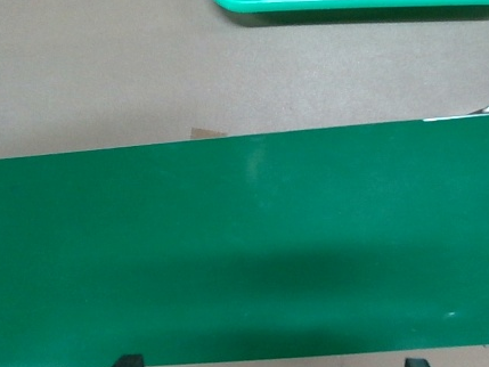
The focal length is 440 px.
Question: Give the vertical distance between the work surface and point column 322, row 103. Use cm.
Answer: 0.0

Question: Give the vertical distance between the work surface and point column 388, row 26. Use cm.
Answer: 0.0

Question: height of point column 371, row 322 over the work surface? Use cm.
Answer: 7.2

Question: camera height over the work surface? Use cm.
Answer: 35.3

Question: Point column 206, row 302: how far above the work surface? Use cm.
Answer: 7.2

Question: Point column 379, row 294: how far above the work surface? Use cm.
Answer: 7.1

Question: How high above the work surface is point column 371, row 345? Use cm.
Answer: 7.2

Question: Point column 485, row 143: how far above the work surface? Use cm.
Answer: 7.0

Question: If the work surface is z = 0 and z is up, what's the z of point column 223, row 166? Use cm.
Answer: 7.2

